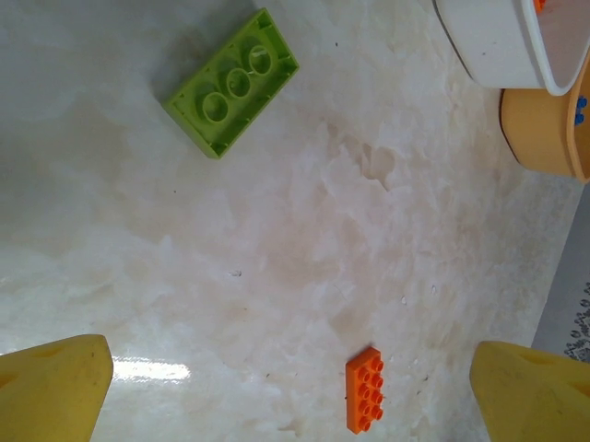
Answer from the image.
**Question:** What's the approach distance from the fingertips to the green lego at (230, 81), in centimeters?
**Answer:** About 10.2 cm along the axis.

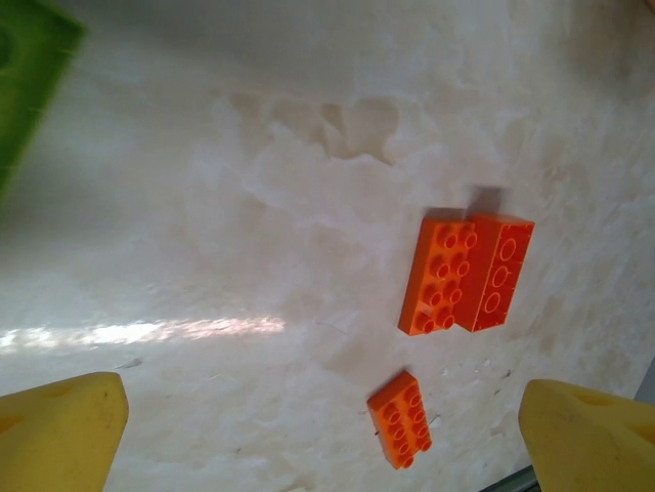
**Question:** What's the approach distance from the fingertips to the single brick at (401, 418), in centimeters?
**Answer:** About 10.1 cm along the axis.

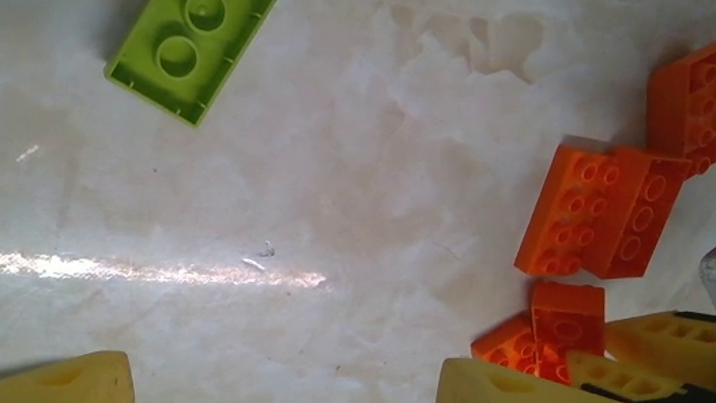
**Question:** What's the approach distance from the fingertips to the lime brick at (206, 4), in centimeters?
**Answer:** About 9.6 cm along the axis.

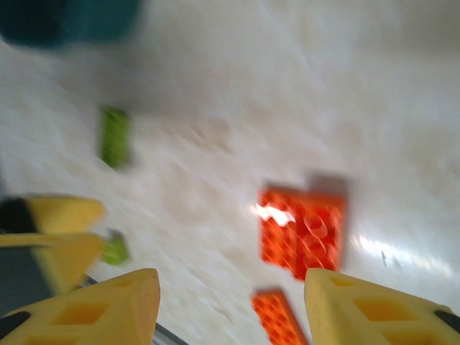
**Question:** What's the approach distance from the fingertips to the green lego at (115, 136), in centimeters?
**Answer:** About 21.4 cm along the axis.

